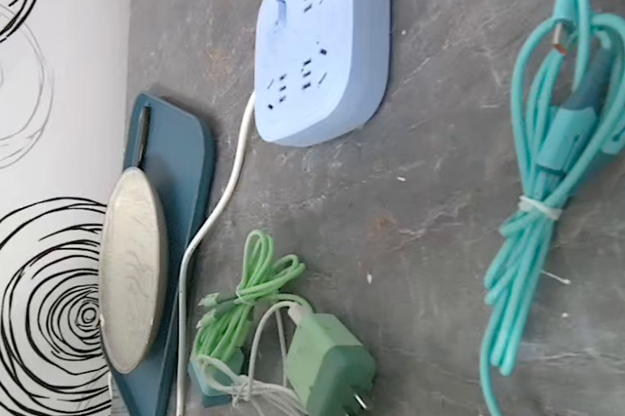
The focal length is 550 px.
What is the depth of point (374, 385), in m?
0.292
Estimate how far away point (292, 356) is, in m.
0.316
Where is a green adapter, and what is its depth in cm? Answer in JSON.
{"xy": [332, 369], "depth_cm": 28.4}
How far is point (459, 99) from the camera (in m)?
0.254
